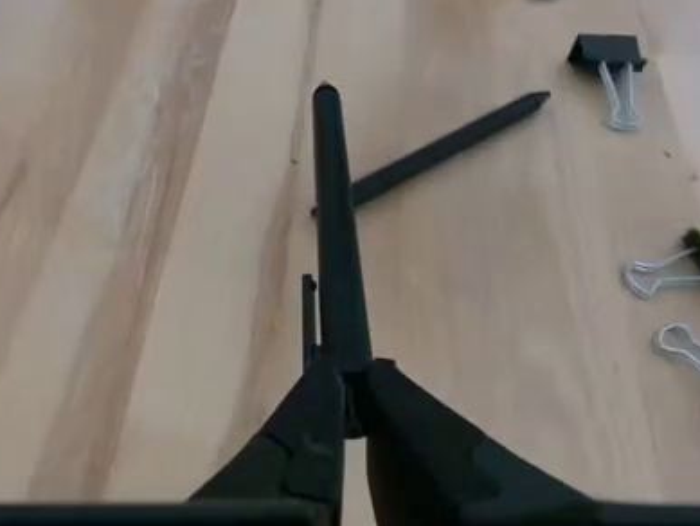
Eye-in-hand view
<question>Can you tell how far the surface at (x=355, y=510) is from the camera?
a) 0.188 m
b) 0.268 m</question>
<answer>a)</answer>
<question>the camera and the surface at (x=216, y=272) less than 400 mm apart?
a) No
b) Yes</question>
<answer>b)</answer>
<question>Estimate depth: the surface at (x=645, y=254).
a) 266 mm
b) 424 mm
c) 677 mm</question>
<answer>a)</answer>
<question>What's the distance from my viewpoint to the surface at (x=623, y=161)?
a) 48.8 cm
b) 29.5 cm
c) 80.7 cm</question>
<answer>b)</answer>
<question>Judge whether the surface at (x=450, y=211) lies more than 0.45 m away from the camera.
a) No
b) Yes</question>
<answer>a)</answer>
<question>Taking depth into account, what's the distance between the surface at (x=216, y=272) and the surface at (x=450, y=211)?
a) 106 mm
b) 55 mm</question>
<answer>a)</answer>
